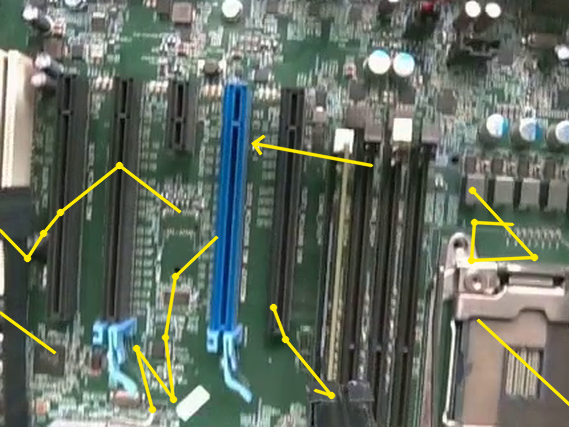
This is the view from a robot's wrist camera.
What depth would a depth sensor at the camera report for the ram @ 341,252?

19.8 centimeters

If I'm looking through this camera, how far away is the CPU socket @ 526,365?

19.7 centimeters

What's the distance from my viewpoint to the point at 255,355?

20.2 centimeters

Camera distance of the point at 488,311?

19.4 centimeters

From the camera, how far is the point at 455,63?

19.8 centimeters

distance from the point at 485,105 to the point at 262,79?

8.6 centimeters

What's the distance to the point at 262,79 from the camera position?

20.1 centimeters

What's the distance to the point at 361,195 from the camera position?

19.8 centimeters

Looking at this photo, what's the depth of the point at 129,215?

19.8 centimeters

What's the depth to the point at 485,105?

20.0 centimeters

